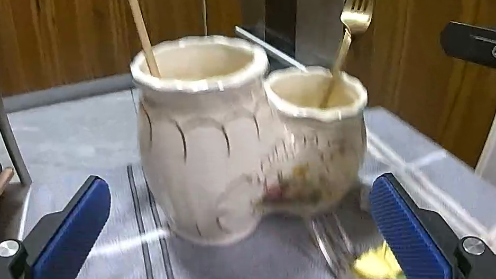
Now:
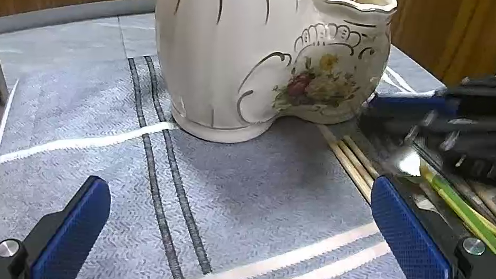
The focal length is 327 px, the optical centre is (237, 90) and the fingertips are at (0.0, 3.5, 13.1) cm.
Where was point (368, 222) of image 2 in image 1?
out of view
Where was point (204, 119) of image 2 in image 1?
[192, 231]
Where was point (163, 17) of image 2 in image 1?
[142, 150]
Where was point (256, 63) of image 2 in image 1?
[226, 189]
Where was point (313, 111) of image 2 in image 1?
[295, 208]
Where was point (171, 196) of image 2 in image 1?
out of view
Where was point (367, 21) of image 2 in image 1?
[335, 128]
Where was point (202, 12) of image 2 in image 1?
[171, 152]
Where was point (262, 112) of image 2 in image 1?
[242, 222]
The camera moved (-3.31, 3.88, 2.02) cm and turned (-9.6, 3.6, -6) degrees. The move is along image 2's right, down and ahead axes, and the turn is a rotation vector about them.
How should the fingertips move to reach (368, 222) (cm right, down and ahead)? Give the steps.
In image 1: out of view, so can't triangulate
Estimated depth ≈ 17.1 cm
Right of the camera ≈ 7.7 cm
Down from the camera ≈ 7.8 cm
Offset = (right, down, depth) − fingertips = (7.7, 7.8, 17.1) − (0.0, 3.5, 13.1) = (7.7, 4.3, 4.0) cm
If I closed now, would that point be between the fingertips? no
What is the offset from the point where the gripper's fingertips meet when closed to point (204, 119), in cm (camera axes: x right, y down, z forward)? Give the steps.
In image 1: (192, 231)
Lens distortion: too large to triangulate
Estimated depth ≈ 20.3 cm
Right of the camera = (x − centre x) × depth / focal length = (204 − 237) × 20.3 / 327 = -2.0 cm
Down from the camera = (y − centre y) × depth / focal length = (119 − 90) × 20.3 / 327 = 1.8 cm
Offset = (right, down, depth) − fingertips = (-2.0, 1.8, 20.3) − (0.0, 3.5, 13.1) = (-2.0, -1.7, 7.2) cm
If I closed now, would that point be between the fingertips? no
